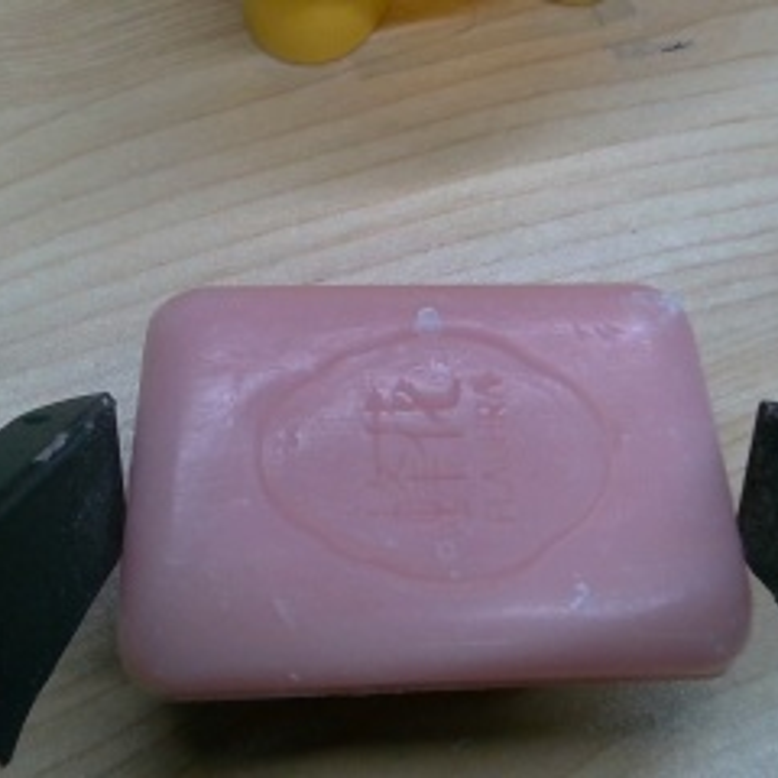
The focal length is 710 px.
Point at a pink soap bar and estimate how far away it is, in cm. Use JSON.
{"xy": [432, 500], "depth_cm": 7.8}
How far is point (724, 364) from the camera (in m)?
0.125
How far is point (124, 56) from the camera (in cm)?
14.4
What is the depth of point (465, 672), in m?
0.074
